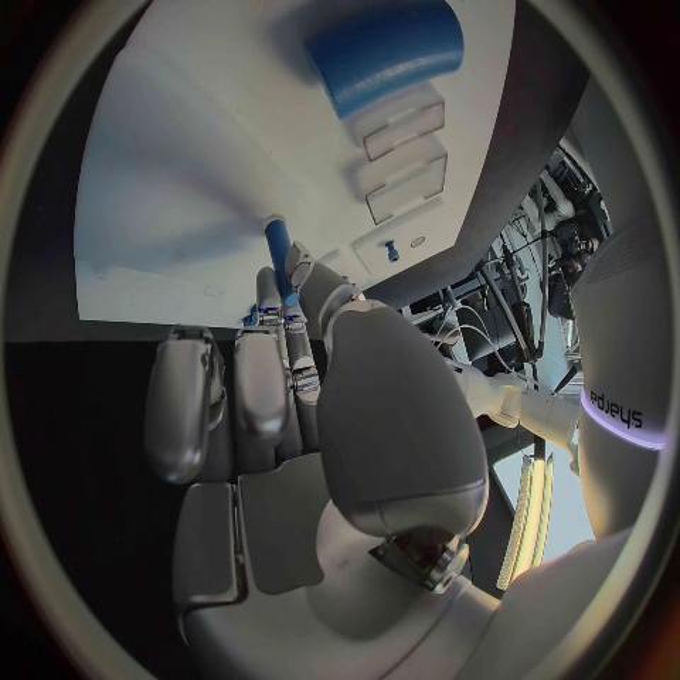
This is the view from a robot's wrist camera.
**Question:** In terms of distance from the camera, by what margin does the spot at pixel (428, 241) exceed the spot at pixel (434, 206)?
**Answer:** About 7.6 centimetres.

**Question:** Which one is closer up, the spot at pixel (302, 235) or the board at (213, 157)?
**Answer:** The board at (213, 157).

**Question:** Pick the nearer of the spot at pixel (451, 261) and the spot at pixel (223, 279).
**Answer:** The spot at pixel (223, 279).

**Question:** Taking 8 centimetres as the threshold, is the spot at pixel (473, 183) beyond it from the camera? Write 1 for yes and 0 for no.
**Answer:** 1

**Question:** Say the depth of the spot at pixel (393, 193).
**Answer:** About 12.5 centimetres.

